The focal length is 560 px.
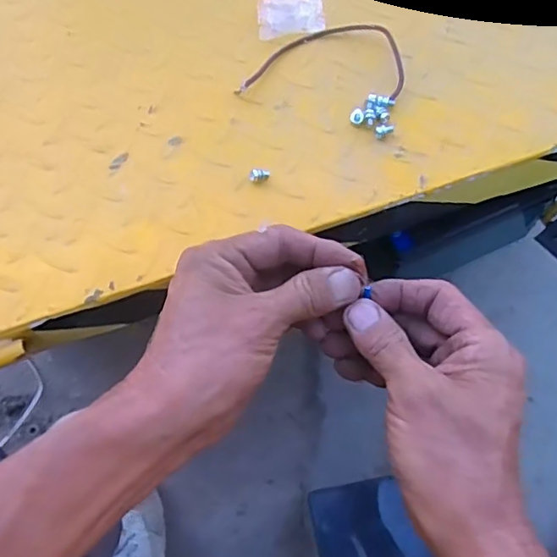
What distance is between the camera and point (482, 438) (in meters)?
0.253

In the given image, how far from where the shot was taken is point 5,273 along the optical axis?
35.7 centimetres

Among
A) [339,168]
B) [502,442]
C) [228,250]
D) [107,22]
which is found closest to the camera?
[502,442]

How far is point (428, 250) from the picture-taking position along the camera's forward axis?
0.446 metres

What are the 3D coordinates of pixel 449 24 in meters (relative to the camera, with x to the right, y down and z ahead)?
(0.125, -0.187, 0.412)

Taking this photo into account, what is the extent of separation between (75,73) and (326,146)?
192 mm

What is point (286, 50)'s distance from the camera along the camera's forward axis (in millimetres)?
407

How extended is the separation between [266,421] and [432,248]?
1.273ft

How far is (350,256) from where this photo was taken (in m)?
0.300

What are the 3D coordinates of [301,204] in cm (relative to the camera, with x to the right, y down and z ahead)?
(1.5, -4.8, 36.5)

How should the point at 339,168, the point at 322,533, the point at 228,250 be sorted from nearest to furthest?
the point at 228,250 → the point at 339,168 → the point at 322,533

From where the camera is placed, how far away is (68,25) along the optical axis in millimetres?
427

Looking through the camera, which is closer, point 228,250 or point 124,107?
point 228,250

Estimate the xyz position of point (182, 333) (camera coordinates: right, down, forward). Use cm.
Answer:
(-4.7, 2.7, 27.6)

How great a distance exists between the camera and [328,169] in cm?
37.3

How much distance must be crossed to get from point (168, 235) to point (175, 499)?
18.69 inches

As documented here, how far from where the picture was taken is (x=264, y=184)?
0.372 meters

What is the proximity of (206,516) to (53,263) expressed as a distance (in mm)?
472

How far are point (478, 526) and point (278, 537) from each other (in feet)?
1.670

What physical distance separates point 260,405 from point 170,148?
1.462 feet

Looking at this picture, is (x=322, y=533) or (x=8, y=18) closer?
(x=8, y=18)

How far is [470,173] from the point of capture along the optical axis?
36.7cm

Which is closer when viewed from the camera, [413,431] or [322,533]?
[413,431]
